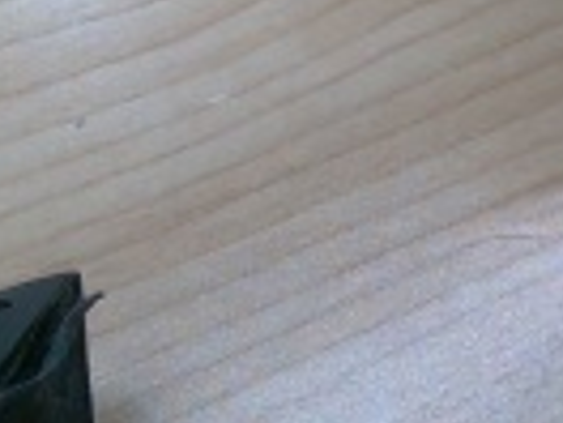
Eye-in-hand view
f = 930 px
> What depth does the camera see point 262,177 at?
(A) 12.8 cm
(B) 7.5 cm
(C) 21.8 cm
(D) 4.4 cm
A
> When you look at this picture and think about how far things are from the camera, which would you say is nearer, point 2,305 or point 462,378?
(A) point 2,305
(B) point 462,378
A
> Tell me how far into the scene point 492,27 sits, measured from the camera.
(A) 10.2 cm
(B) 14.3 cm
B
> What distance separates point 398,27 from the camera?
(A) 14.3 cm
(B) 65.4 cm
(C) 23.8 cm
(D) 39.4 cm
A
